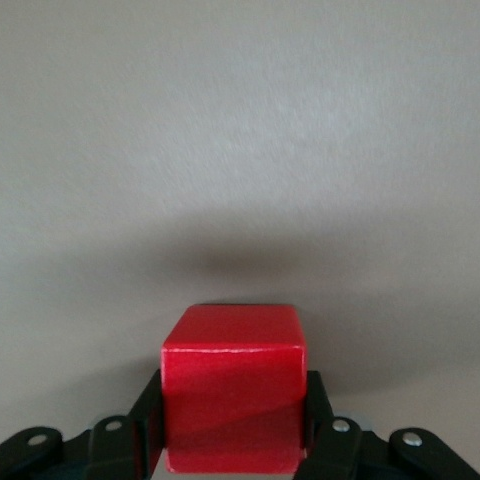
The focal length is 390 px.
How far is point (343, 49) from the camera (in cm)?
16.5
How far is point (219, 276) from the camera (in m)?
0.176
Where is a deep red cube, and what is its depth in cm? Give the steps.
Pixel: (234, 359)
Edge pixels: (162, 389), (305, 389)
Apparent size = 305 − 162 = 143 px
Physical size ≈ 5.0 cm
Distance from the camera = focal length × physical size / apparent size = 390 × 5.0 / 143 = 13.6 cm
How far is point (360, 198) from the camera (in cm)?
17.3
